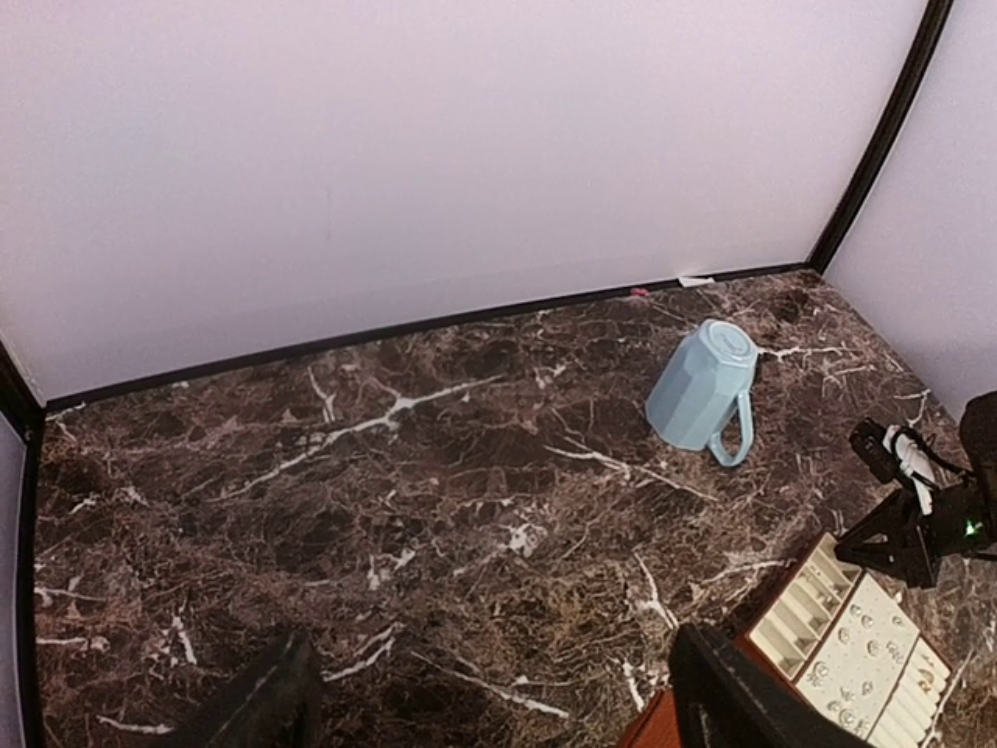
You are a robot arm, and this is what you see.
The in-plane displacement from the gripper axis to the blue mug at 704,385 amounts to 0.185 meters right and 0.097 meters down.
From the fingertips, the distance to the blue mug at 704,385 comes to 0.394 meters.
